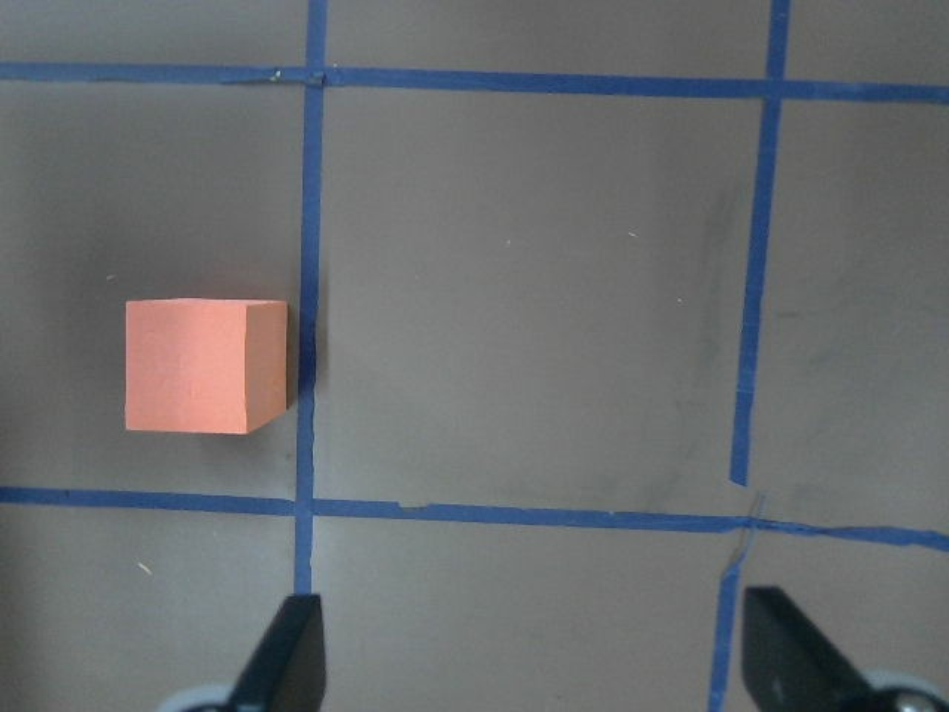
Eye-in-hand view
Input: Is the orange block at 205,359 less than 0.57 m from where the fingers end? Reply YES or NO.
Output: YES
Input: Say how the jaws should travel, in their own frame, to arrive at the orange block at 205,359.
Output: 0.144 m left / 0.039 m up / 0.174 m forward
